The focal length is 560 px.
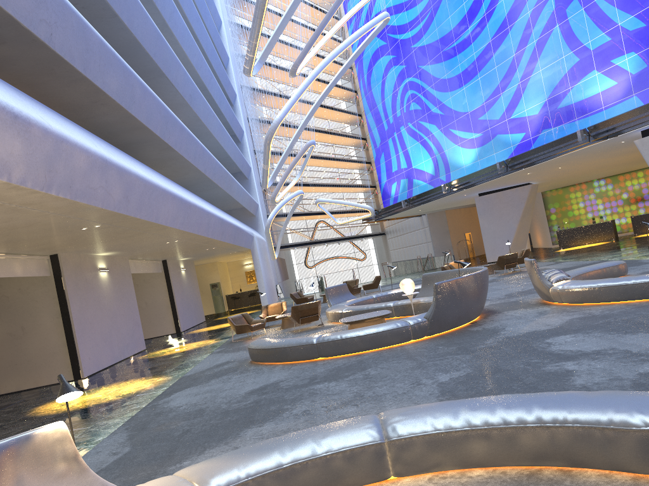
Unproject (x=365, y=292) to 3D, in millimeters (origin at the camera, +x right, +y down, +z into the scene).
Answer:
(1912, 1399, 26268)

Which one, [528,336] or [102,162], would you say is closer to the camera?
[528,336]

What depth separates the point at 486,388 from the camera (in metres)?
6.23

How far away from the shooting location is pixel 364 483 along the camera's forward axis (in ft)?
13.6

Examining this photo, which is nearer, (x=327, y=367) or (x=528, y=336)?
(x=528, y=336)

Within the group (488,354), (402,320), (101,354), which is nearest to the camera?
(488,354)

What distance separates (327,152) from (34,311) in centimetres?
4041

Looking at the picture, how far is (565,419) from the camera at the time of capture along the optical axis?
375cm

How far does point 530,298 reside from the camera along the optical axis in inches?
520

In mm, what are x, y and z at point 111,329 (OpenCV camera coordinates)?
(-6675, 2107, 17580)

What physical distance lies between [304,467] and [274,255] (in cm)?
3205

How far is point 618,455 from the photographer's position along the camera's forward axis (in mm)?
3514

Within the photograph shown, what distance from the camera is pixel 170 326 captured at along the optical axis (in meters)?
25.9

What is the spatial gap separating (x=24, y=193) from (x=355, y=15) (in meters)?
36.5

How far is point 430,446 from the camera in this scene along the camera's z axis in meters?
4.09

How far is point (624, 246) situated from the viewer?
24.3 metres

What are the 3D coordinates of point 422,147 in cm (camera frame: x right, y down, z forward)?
(598, -700, 3432)

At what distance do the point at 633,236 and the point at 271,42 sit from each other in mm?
22791

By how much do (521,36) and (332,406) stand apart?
22.9 meters

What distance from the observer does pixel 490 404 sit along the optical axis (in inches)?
166

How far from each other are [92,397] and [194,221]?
670 cm

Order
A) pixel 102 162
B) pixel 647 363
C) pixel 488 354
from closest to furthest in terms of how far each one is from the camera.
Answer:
pixel 647 363 → pixel 488 354 → pixel 102 162

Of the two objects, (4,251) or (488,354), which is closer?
(488,354)
